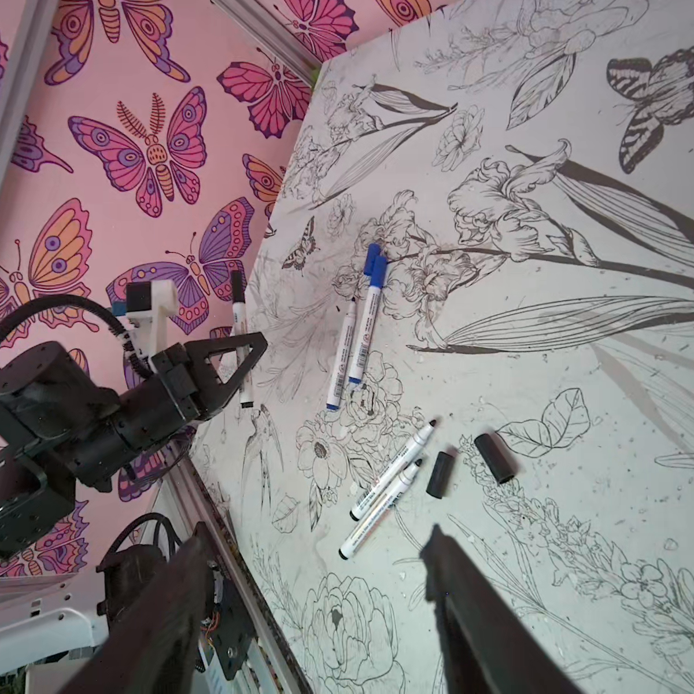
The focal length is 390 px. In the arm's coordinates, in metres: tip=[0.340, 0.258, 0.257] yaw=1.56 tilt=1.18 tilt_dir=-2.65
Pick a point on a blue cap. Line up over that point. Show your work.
Blue cap: pixel (380, 261)
Going straight down, the gripper lands at: (614, 552)
Gap right in the image ≈ -0.136 m
Gap up in the image ≈ 0.275 m
Image right, in the arm's axes = (cos(yaw), sin(yaw)) = (cos(1.56), sin(1.56)) = (0.011, 1.000)
Image up, in the arm's axes = (-sin(yaw), cos(yaw)) = (-1.000, 0.011)
Move = gap right * image right + gap up * image up = -0.136 * (0.011, 1.000) + 0.275 * (-1.000, 0.011) = (-0.276, -0.133) m
Goal = tip + move = (0.340, 0.258) + (-0.276, -0.133) = (0.064, 0.125) m
Length of the move = sqrt((-0.276)^2 + (-0.133)^2) = 0.306 m
Already lined up (within 0.02 m)? 0.306 >= 0.02, so no
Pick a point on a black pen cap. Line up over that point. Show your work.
Black pen cap: pixel (500, 466)
Going straight down, the gripper lands at: (614, 552)
Gap right in the image ≈ -0.053 m
Gap up in the image ≈ 0.053 m
Image right, in the arm's axes = (cos(yaw), sin(yaw)) = (cos(1.56), sin(1.56)) = (0.011, 1.000)
Image up, in the arm's axes = (-sin(yaw), cos(yaw)) = (-1.000, 0.011)
Move = gap right * image right + gap up * image up = -0.053 * (0.011, 1.000) + 0.053 * (-1.000, 0.011) = (-0.054, -0.052) m
Goal = tip + move = (0.340, 0.258) + (-0.054, -0.052) = (0.286, 0.206) m
Length of the move = sqrt((-0.054)^2 + (-0.052)^2) = 0.075 m
Already lined up (within 0.02 m)? 0.075 >= 0.02, so no
